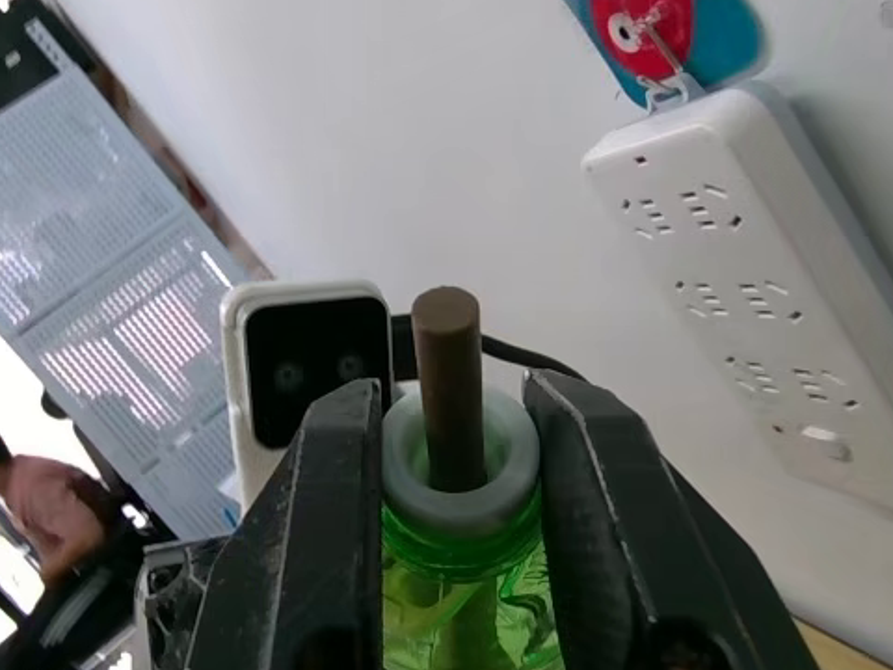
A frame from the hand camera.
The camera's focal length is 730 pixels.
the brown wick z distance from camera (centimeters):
8
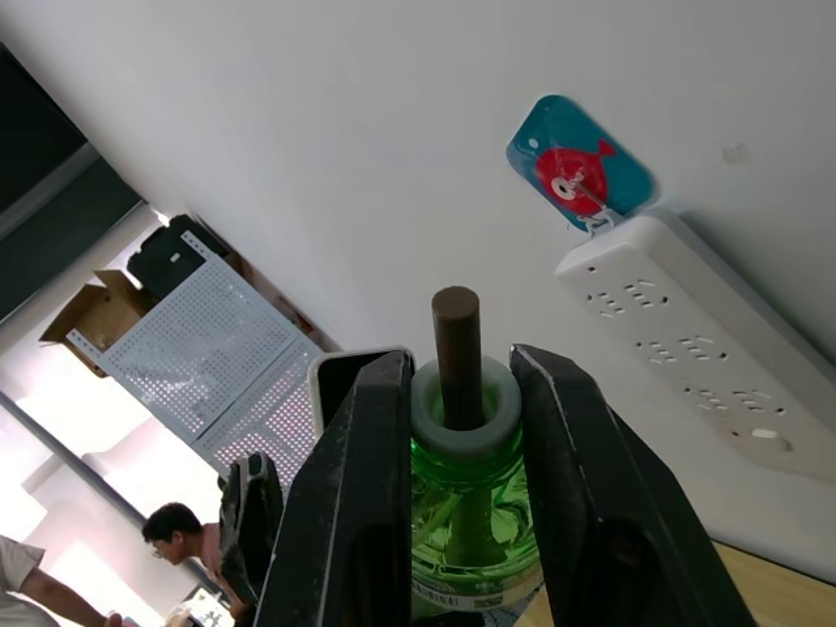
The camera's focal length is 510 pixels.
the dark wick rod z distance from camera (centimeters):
8
